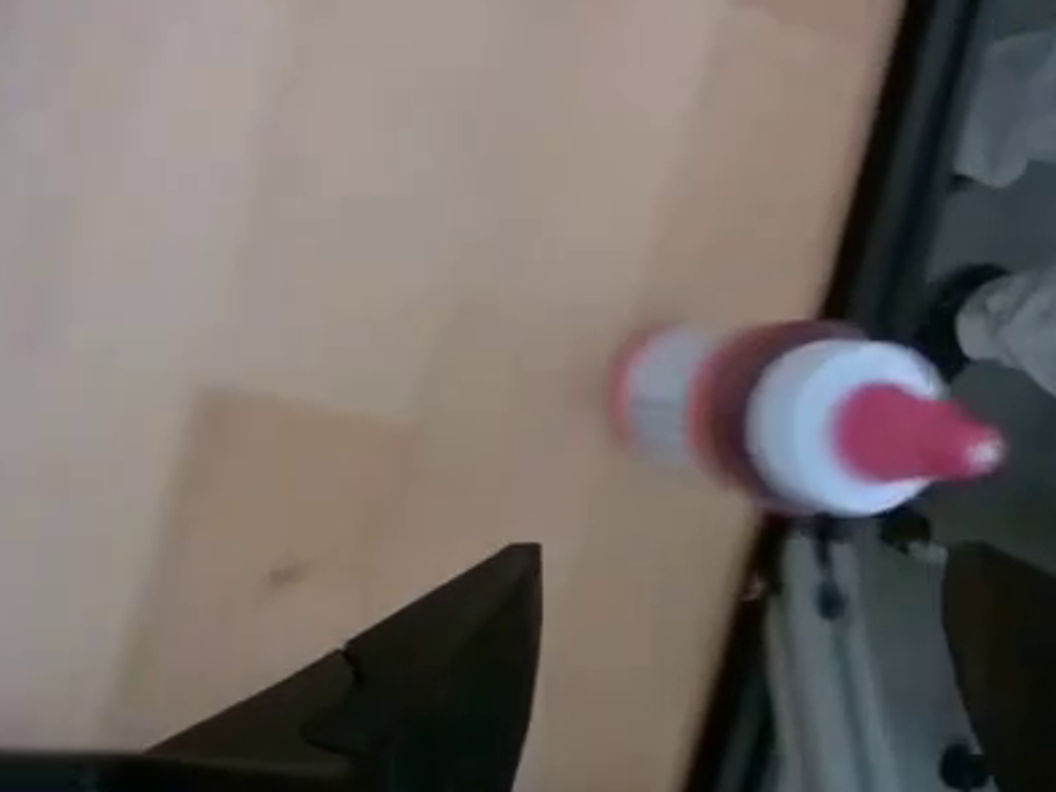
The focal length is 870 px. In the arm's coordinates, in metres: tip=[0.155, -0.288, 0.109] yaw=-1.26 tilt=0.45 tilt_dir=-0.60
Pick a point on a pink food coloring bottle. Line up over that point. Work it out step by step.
Pink food coloring bottle: at (804, 422)
Going straight down, the gripper lands at: (510, 471)
Offset right in the image ~ 0.028 m
Offset up in the image ~ 0.017 m
Image right, in the arm's axes = (cos(yaw), sin(yaw)) = (cos(-1.26), sin(-1.26)) = (0.306, -0.952)
Image up, in the arm's axes = (-sin(yaw), cos(yaw)) = (0.952, 0.306)
Move = offset right * image right + offset up * image up = 0.028 * (0.306, -0.952) + 0.017 * (0.952, 0.306) = (0.025, -0.021) m
Goal = tip + move = (0.155, -0.288) + (0.025, -0.021) = (0.180, -0.309) m
Distance to move = sqrt(0.025**2 + (-0.021)**2) = 0.033 m
Lined up before the move (within 0.02 m)? 0.033 >= 0.02, so no
